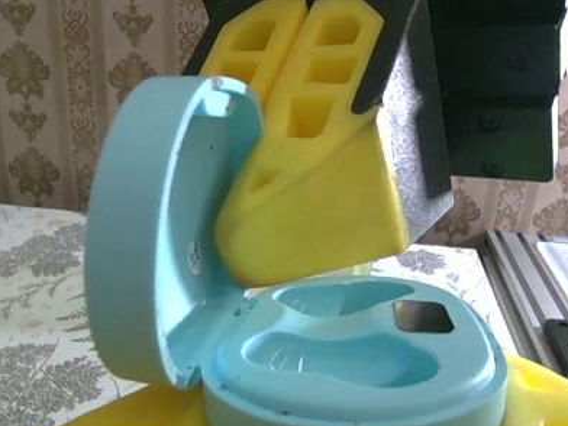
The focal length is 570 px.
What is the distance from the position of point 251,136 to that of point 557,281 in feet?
2.028

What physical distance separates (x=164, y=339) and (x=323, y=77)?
67 mm

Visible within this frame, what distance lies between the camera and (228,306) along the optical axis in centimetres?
9.7

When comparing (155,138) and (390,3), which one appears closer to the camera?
(155,138)

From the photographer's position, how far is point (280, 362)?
0.074 m

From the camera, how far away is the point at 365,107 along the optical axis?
99 millimetres

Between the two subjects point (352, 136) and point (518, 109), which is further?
point (518, 109)

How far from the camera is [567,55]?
0.137 metres

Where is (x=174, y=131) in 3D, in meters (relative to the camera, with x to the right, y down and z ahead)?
(-0.013, -0.010, 0.069)

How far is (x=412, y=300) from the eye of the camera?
91 millimetres

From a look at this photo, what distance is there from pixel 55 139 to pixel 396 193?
2.421ft

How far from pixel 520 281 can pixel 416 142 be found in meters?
0.570

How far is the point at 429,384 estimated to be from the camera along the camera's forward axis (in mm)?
61

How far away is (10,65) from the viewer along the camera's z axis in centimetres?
73.3

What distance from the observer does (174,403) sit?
0.075m

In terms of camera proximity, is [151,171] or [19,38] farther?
[19,38]

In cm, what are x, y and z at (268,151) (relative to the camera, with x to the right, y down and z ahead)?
(-0.3, -1.1, 10.4)

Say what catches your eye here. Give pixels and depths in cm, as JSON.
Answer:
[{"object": "moulded wells", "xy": [345, 336], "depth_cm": 8.0}]
